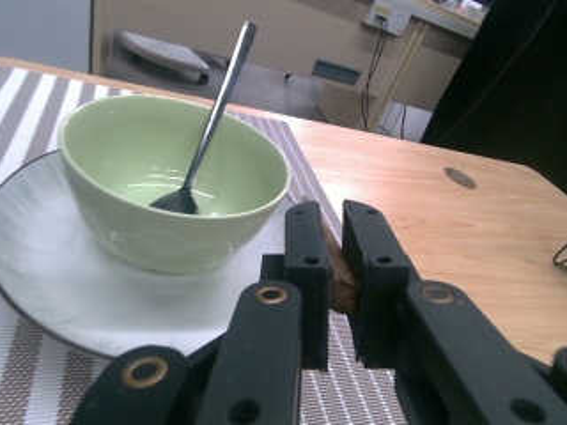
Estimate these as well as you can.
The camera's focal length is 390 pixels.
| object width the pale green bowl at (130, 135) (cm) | 9.5 |
